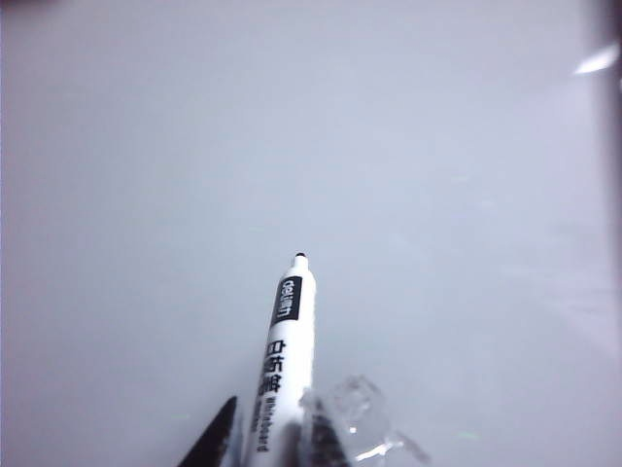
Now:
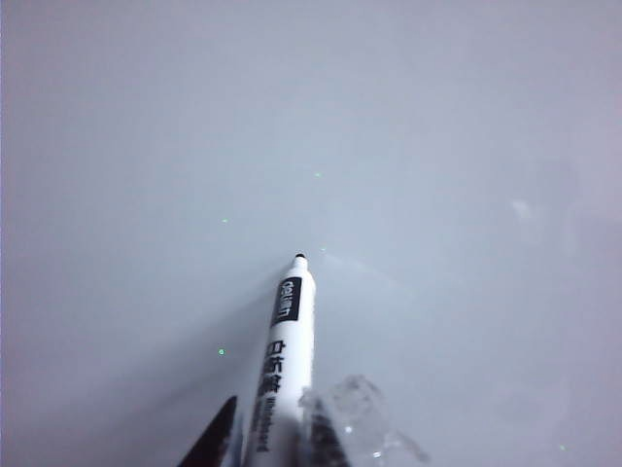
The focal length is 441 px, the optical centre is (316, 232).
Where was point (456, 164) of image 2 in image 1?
[166, 326]
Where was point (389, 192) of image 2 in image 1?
[140, 343]
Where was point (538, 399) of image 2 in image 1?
hidden
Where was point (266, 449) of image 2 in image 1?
on the gripper
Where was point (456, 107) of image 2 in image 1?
[160, 297]
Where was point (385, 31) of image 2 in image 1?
[123, 261]
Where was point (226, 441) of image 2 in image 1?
on the gripper
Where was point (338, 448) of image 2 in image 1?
on the gripper
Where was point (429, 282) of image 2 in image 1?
[166, 389]
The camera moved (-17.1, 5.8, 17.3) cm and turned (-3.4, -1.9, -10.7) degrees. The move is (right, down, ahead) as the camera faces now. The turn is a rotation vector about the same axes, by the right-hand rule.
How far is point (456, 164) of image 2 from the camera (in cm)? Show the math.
Match in image 1: (166, 326)
Lens distortion: small
Corrected for the turn = (166, 326) rotated by (3.4, 1.9, 10.7) degrees = (171, 271)
Parallax in x = 171 - 456 = -285 px
Pixels from centre = 171 - 316 = -145 px
Depth = (focal length * move right - pixels from centre * move ahead) / parallax = (441 * (-17.1) - (-145) * 17.3) / (-285) = (-7541.1 - (-2508.5)) / (-285) = -5032.6 / (-285) = 17.7 cm
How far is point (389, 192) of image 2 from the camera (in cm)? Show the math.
Match in image 1: (140, 343)
Lens distortion: small
Corrected for the turn = (140, 343) rotated by (3.4, 1.9, 10.7) degrees = (144, 282)
Parallax in x = 144 - 389 = -245 px
Pixels from centre = 144 - 316 = -172 px
Depth = (focal length * move right - pixels from centre * move ahead) / parallax = (441 * (-17.1) - (-172) * 17.3) / (-245) = (-7541.1 - (-2975.6)) / (-245) = -4565.5 / (-245) = 18.6 cm
